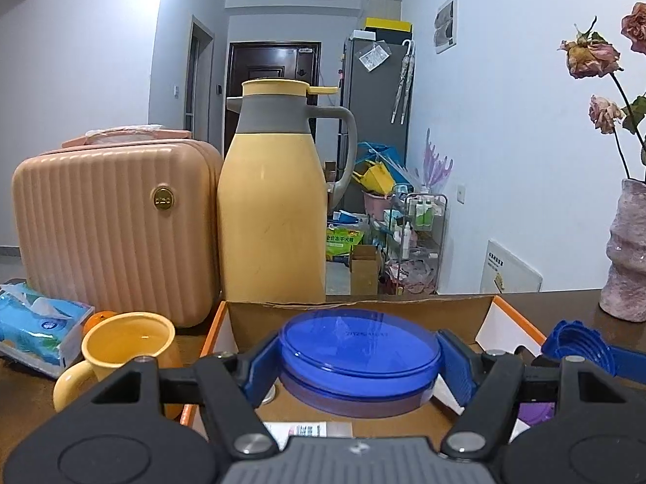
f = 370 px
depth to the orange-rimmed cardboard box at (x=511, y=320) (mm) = 389
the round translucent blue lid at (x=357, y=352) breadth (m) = 0.058
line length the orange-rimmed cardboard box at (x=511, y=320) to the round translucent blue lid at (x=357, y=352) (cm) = 31.7
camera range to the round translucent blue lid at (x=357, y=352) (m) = 0.129
